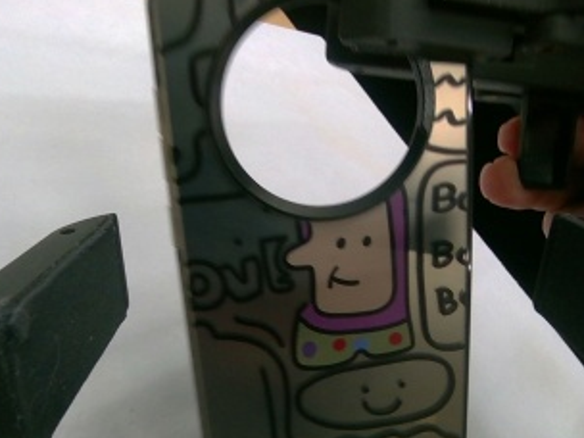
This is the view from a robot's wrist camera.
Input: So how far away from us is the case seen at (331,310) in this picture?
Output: 9.4 cm
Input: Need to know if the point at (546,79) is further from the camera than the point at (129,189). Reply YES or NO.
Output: NO
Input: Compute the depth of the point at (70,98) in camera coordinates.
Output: 23.0 cm
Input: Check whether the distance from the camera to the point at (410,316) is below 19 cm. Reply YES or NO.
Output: YES
